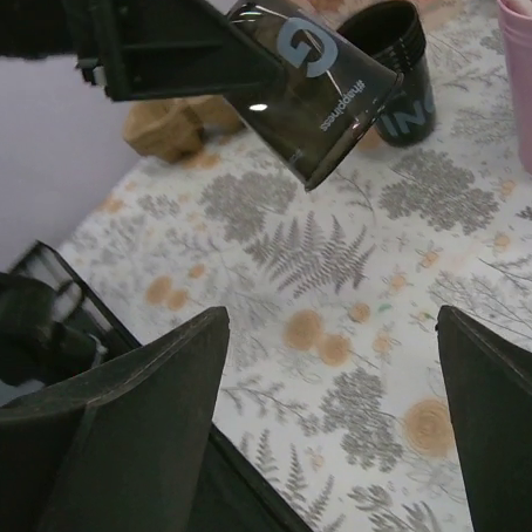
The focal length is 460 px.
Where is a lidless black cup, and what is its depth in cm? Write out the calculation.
Location: (386, 31)
Opposite edges: (372, 6), (423, 138)
Apparent size = √((423 - 372)² + (138 - 6)²) = 142 px
Actual size ≈ 13.6 cm
Depth = focal length × actual size / apparent size = 460 × 13.6 / 142 = 44.1 cm
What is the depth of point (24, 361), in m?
0.426
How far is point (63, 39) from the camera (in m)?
0.230
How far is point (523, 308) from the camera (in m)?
0.350
